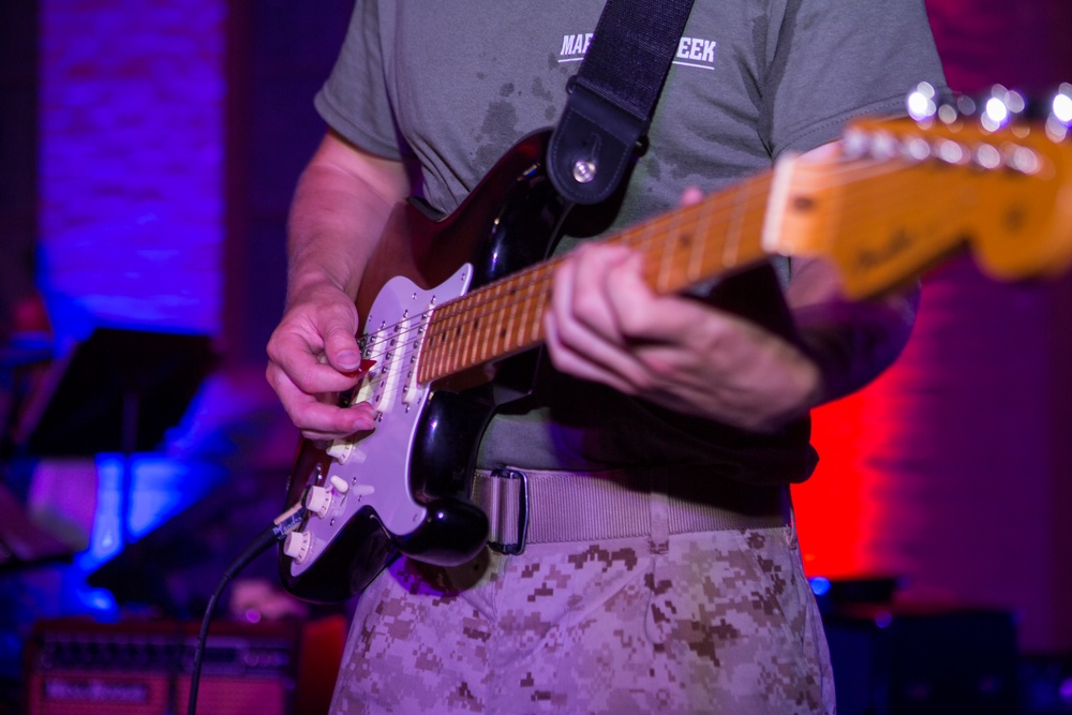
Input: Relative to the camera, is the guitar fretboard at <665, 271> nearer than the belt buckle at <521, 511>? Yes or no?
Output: Yes
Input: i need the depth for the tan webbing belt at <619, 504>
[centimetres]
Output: 114.8 cm
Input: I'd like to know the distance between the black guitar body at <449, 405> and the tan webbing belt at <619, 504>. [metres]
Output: 0.150 m
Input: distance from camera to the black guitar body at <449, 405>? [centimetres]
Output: 118.2 cm
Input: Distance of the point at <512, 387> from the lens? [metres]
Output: 1.179 m
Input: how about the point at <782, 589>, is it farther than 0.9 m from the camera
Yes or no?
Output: Yes
